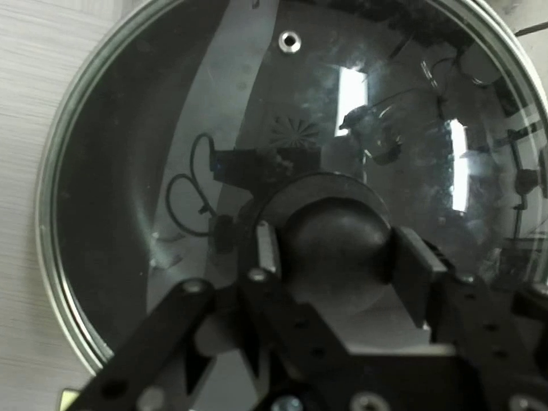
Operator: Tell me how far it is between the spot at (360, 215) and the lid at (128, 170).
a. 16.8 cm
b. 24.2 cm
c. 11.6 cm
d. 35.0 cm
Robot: c
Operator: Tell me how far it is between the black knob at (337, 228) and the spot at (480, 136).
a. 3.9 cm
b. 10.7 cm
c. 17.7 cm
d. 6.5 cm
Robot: b
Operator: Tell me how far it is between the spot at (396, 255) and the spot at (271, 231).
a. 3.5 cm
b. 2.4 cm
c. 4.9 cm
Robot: c
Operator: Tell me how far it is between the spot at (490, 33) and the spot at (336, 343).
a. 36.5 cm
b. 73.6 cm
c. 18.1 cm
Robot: c
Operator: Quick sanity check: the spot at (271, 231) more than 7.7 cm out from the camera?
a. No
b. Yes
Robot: b
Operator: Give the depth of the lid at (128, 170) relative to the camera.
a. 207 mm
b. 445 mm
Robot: a
